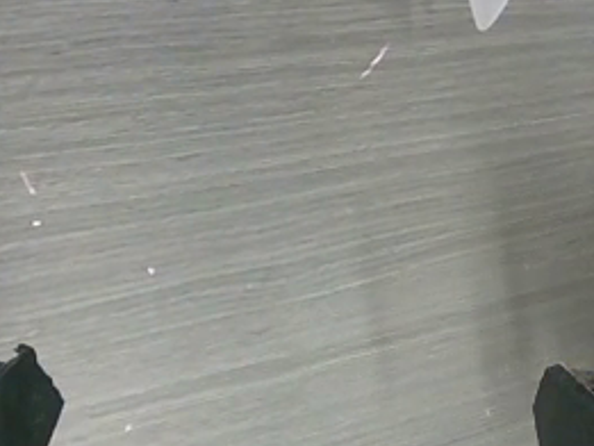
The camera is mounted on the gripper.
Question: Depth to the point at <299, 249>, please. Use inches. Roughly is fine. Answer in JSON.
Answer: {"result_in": 18}

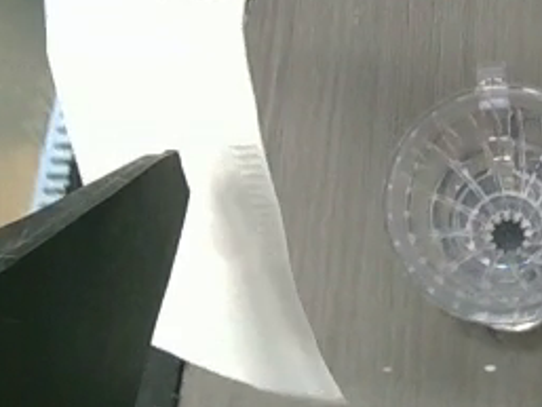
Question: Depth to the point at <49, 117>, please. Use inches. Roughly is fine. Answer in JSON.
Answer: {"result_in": 25}

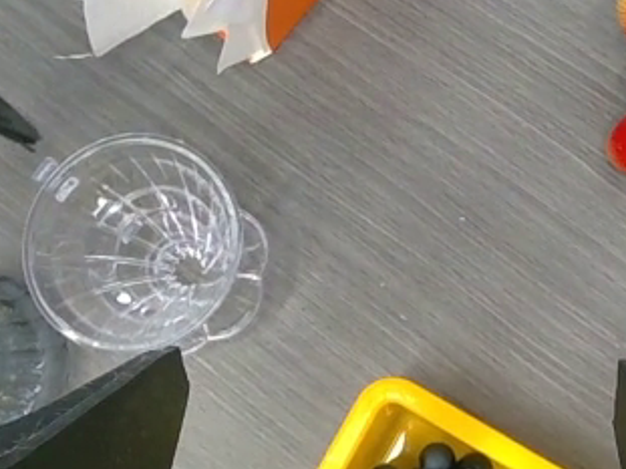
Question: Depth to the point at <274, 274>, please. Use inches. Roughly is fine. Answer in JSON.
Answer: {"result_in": 18}

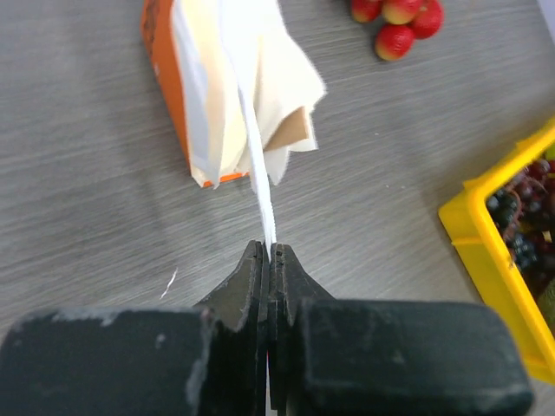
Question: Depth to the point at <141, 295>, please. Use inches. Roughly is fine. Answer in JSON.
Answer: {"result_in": 10}

